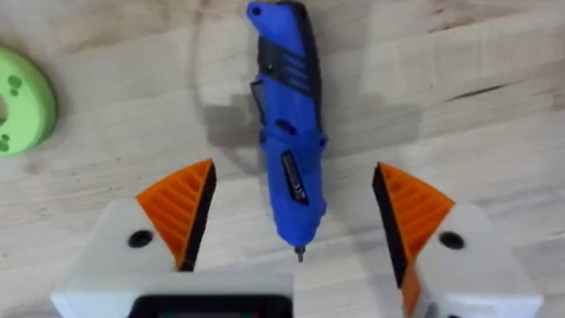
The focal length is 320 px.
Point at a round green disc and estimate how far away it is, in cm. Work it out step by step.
Position in the image: (26, 93)
Edge pixels: (28, 59), (28, 149)
Size in the image = 149 - 59 = 90 px
Real size ~ 7.3 cm
Depth = focal length * real size / size in the image = 320 * 7.3 / 90 = 26.0 cm
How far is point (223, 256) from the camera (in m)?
0.337
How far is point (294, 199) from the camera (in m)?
0.265
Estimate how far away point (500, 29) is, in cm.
26.7
